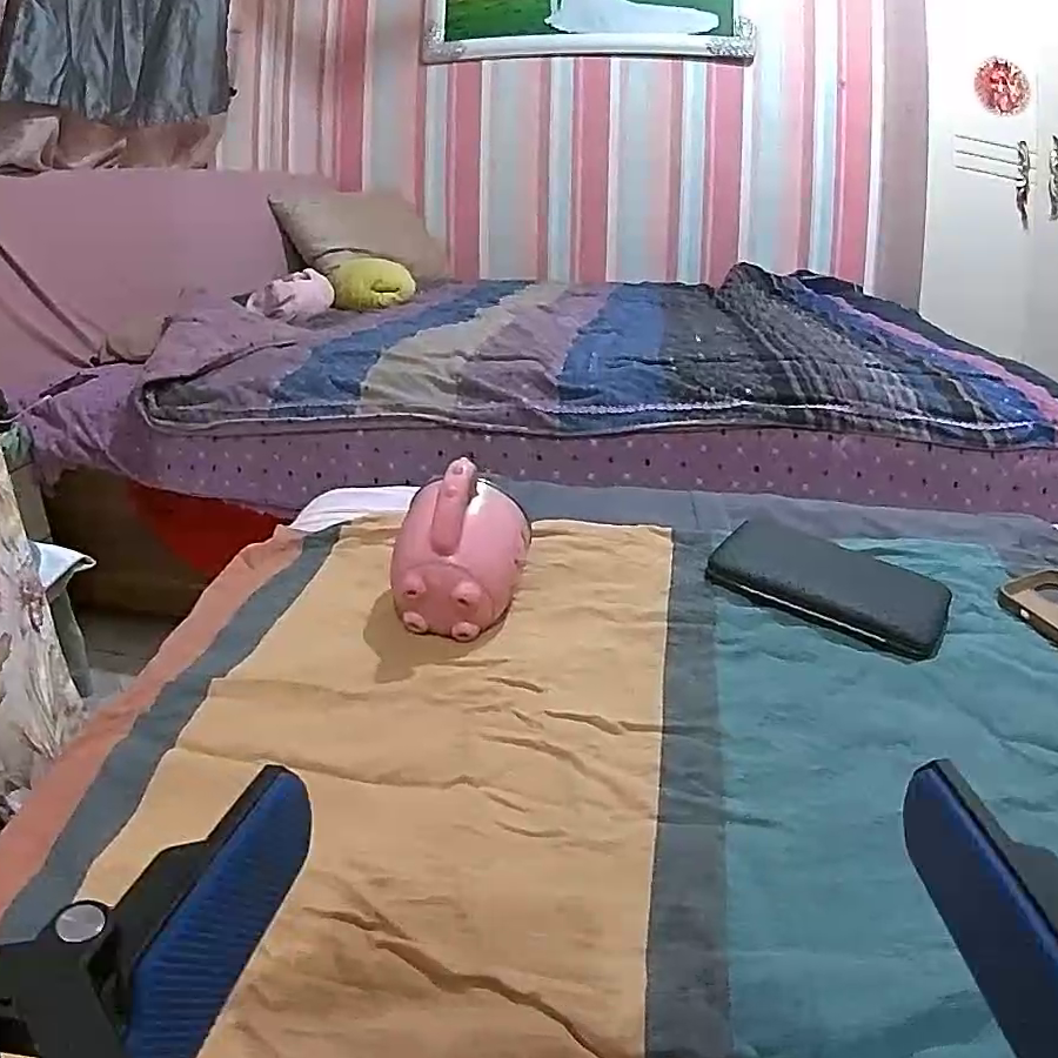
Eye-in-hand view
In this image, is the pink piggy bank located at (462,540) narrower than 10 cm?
Yes
